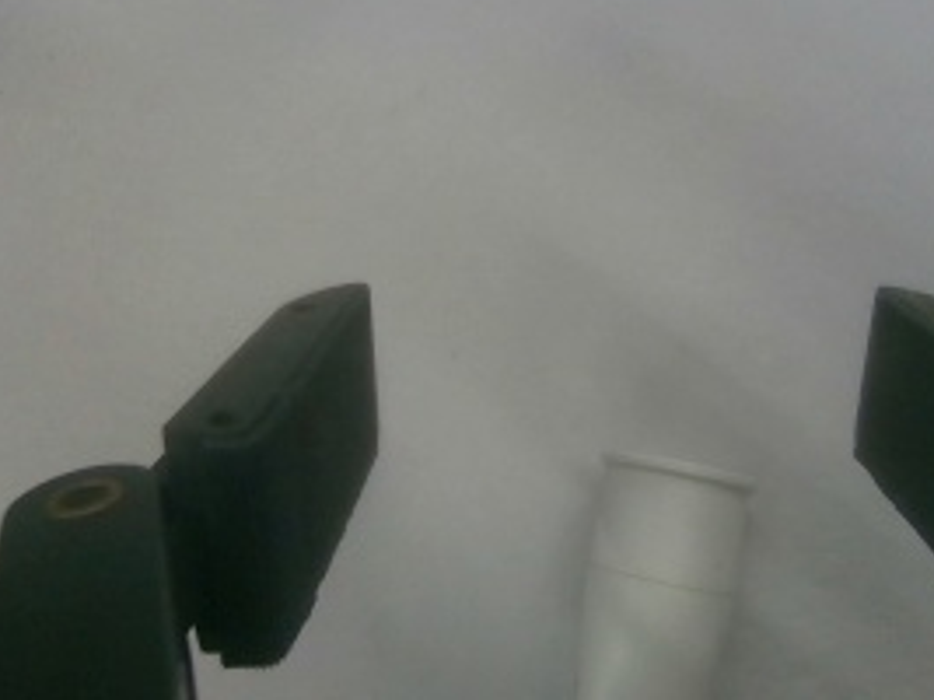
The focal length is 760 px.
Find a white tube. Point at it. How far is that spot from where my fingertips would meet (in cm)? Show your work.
Where the fingertips would meet: at (608, 324), depth: about 11.2 cm
White tube: at (669, 516), depth: about 11.8 cm
Ahead = object depth - fingertip depth = 11.8 - 11.2 = 0.6 cm
Right of the fingertips: about 1.0 cm
Down from the fingertips: about 3.0 cm
Distance = sqrt(ahead^2 + right^2 + down^2) = sqrt(0.6^2 + 1.0^2 + 3.0^2) = 3.2 cm
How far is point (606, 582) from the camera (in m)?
0.119
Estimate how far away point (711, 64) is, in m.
0.172
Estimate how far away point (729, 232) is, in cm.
15.9
